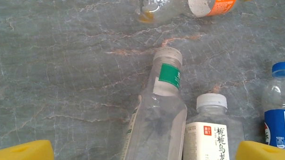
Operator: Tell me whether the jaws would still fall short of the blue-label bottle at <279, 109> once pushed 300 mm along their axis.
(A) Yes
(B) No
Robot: (B) No
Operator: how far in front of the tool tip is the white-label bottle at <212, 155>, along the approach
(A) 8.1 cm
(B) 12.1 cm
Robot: (A) 8.1 cm
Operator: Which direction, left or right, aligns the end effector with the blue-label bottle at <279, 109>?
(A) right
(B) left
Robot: (A) right
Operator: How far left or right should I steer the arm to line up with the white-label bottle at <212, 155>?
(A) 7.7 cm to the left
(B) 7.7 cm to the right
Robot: (B) 7.7 cm to the right
